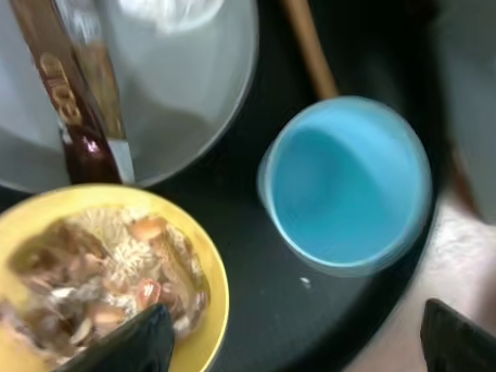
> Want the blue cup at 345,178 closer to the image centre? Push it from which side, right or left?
right
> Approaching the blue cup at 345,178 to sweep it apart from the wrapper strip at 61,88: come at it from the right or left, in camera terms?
left
